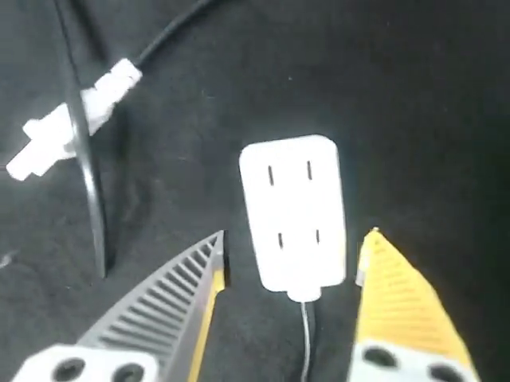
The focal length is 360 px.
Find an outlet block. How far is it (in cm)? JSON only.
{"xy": [294, 210], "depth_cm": 11.5}
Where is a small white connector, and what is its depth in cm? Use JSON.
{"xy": [56, 130], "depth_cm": 11.5}
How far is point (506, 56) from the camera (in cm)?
11.8
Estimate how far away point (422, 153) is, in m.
0.127
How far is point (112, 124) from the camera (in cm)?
13.2
